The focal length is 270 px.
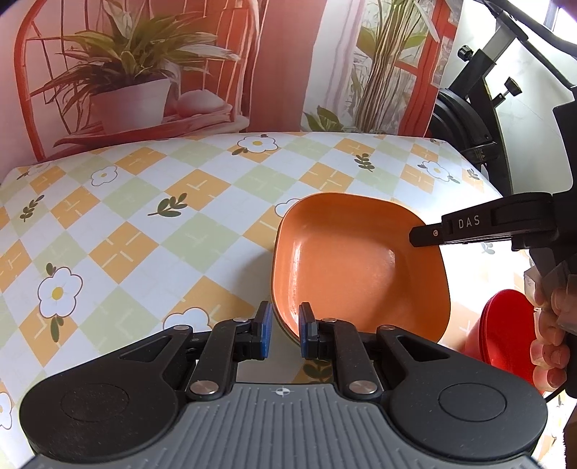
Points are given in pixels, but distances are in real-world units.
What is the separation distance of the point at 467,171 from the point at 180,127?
56.9 centimetres

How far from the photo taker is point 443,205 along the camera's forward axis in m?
0.351

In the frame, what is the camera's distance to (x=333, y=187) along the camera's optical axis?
0.334 m

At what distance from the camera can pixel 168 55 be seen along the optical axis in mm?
328

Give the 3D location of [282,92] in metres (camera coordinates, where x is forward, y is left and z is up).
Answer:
(0.475, 0.001, 0.299)

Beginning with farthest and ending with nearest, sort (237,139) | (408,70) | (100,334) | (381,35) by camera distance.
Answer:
1. (408,70)
2. (381,35)
3. (237,139)
4. (100,334)

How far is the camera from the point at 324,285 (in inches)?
8.24

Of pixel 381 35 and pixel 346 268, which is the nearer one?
pixel 346 268

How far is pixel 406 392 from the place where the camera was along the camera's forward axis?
0.177 ft

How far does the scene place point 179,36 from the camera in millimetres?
305

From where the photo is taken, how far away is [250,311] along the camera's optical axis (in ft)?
0.716

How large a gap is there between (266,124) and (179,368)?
0.531 metres

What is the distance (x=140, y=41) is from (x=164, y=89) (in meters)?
0.106

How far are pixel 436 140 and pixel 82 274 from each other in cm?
67.6

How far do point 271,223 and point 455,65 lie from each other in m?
0.813

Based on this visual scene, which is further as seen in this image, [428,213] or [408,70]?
[408,70]

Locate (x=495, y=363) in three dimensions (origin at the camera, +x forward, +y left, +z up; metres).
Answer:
(0.201, -0.229, -0.129)

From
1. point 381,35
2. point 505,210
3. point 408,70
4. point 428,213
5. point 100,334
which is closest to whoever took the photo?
point 505,210

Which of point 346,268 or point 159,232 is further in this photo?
point 159,232

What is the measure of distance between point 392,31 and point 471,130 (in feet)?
1.278

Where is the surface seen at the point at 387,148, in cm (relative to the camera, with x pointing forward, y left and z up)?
(43.1, -18.4, 16.7)

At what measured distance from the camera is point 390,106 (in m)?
0.572

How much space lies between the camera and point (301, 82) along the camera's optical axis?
468mm
